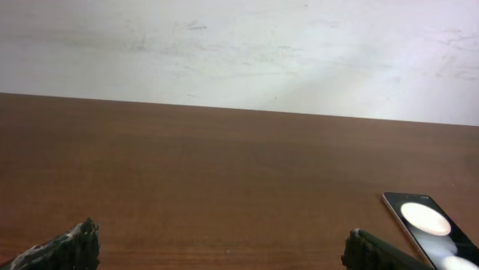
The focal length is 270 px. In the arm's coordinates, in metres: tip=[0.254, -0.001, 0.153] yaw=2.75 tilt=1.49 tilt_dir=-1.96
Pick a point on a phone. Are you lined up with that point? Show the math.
Phone: pixel (452, 254)
Going straight down, the gripper lands: below the image
Error right in the image ≈ 0.271 m
Error up in the image ≈ 0.136 m
Image right, in the arm's axes = (cos(yaw), sin(yaw)) = (cos(2.75), sin(2.75)) = (-0.924, 0.382)
Image up, in the arm's axes = (-sin(yaw), cos(yaw)) = (-0.382, -0.924)
Move = error right × image right + error up × image up = 0.271 × (-0.924, 0.382) + 0.136 × (-0.382, -0.924) = (-0.302, -0.022) m
Target = tip + move = (0.254, -0.001) + (-0.302, -0.022) = (-0.048, -0.023) m
Distance to move = √((-0.302)² + (-0.022)²) = 0.303 m
Lined up (within 0.02 m)? 0.303 ≥ 0.02, so no
